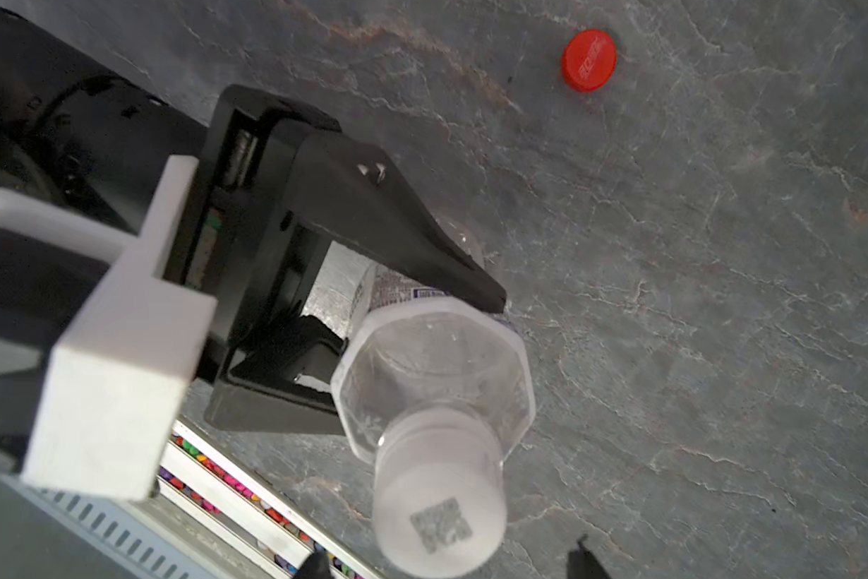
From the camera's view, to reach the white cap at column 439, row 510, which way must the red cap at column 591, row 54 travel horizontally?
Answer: left
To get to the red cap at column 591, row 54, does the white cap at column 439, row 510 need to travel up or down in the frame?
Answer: up
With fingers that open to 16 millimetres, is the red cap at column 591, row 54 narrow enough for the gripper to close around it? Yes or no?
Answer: no
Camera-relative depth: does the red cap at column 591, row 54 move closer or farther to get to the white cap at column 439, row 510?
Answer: closer
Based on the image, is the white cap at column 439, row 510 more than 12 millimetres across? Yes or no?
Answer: yes
